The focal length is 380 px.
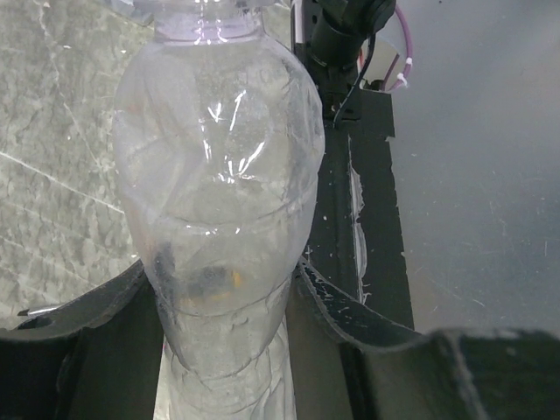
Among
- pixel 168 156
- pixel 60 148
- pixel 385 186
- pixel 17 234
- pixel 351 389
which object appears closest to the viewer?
pixel 351 389

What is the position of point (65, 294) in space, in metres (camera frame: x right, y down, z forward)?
(-0.201, 0.079, 0.335)

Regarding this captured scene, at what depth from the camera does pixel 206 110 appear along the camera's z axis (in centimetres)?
7.7

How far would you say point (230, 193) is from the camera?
0.258ft

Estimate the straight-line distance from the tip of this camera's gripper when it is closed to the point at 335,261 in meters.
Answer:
0.270

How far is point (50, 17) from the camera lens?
0.446 meters

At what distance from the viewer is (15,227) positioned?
34.7 cm

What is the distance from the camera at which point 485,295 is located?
425 mm

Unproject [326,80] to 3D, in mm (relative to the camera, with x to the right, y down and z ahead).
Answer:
(57, -161, 476)

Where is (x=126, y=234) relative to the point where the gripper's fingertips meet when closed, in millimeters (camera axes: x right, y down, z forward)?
(-135, 7, 220)

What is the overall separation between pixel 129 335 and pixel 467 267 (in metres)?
0.422

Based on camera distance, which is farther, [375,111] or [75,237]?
[375,111]

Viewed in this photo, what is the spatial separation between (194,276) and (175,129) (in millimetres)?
34

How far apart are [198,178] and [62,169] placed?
37.1 centimetres

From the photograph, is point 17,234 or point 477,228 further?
point 477,228

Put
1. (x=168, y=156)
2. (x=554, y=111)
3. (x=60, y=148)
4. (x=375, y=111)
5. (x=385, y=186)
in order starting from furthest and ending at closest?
(x=554, y=111) → (x=375, y=111) → (x=385, y=186) → (x=60, y=148) → (x=168, y=156)

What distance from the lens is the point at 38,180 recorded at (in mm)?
369

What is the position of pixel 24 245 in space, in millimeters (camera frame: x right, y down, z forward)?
(-247, 34, 343)

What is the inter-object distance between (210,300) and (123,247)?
30.4 centimetres

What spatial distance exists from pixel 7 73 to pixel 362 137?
424 millimetres

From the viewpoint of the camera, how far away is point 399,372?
0.147ft

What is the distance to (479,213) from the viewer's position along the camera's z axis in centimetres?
46.3

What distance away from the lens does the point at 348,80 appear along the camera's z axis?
0.484m

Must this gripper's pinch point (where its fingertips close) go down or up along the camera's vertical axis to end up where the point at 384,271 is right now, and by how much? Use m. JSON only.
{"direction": "down", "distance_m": 0.047}

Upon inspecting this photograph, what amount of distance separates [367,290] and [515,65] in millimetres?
426

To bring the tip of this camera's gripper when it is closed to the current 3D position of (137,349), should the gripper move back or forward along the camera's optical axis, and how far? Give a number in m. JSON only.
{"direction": "back", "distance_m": 0.053}

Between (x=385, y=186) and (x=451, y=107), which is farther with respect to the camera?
(x=451, y=107)
